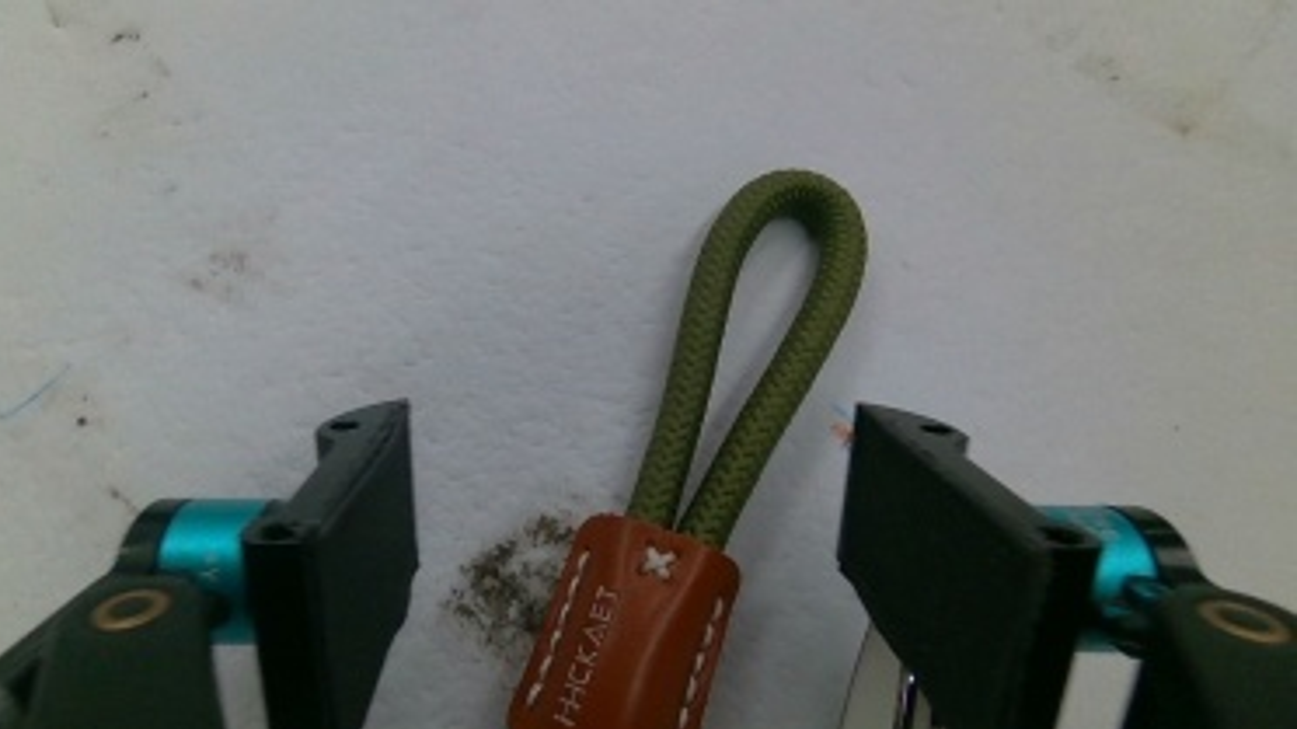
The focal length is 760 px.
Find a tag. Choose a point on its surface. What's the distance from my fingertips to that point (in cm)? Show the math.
Where the fingertips would meet: pixel (622, 468), depth ≈ 11.4 cm
Tag: pixel (604, 709), depth ≈ 9.4 cm
Ahead = object depth − fingertip depth = 9.4 − 11.4 = -2.0 cm
Right of the fingertips ≈ -0.4 cm
Down from the fingertips ≈ 2.9 cm
Straight-line distance = √(ahead² + right² + down²) = √((-2.0)² + (-0.4)² + 2.9²) = 3.5 cm
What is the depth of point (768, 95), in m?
0.138
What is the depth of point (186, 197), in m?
0.132
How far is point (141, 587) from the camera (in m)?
0.065
